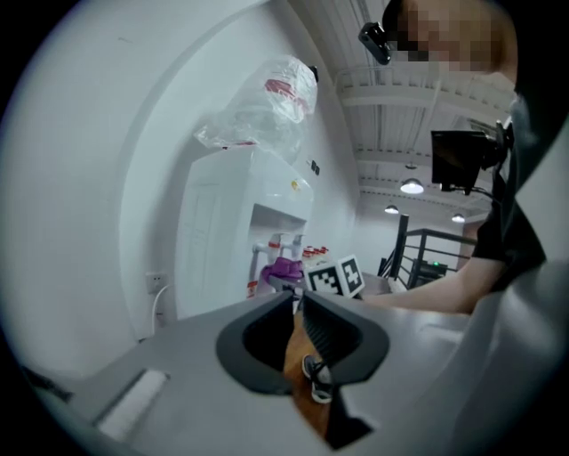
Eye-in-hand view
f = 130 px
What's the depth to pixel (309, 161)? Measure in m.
1.2m or so.

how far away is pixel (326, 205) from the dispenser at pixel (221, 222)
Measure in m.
Roughly 1.8m in a straight line.

